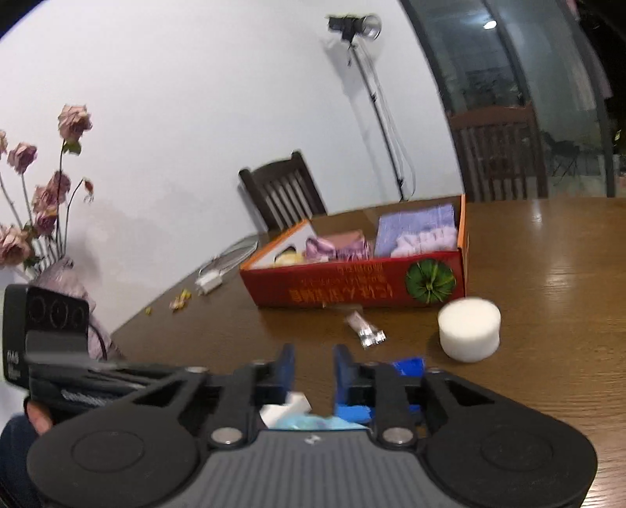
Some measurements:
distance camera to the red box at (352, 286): 14 inches
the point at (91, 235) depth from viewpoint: 23 inches
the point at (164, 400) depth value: 3 inches
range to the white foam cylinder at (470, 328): 9 inches
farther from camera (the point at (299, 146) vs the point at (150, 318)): the point at (299, 146)
